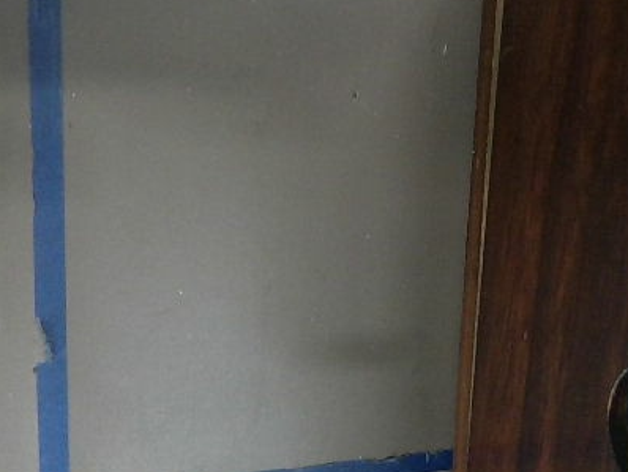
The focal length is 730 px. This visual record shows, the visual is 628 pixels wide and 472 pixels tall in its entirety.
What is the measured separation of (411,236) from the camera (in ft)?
0.959

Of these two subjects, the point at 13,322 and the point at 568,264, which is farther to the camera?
the point at 13,322

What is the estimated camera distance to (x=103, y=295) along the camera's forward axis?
0.261 metres

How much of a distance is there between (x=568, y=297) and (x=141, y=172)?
151 mm

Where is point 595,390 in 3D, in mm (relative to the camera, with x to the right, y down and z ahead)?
(88, 48, 222)

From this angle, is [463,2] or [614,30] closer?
[614,30]

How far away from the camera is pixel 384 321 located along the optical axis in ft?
0.966

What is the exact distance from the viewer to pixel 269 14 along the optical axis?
26.3 cm

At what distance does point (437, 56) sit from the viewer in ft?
0.933

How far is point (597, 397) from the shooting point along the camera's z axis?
0.221 m

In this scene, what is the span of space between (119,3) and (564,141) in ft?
0.509

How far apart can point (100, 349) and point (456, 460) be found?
0.504 ft

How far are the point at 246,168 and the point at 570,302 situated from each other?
0.123 metres

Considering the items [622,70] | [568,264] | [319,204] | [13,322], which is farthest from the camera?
[319,204]

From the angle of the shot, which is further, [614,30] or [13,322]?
[13,322]

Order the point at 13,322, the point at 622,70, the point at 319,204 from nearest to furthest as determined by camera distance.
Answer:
the point at 622,70
the point at 13,322
the point at 319,204

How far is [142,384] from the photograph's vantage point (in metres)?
0.270

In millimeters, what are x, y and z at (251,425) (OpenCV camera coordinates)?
(-24, 73, 284)

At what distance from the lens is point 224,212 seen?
0.884 feet

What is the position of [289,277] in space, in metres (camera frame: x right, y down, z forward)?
(-0.009, 0.016, 0.280)

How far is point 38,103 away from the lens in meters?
0.246

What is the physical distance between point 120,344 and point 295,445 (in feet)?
0.264

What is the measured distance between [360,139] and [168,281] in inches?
3.53
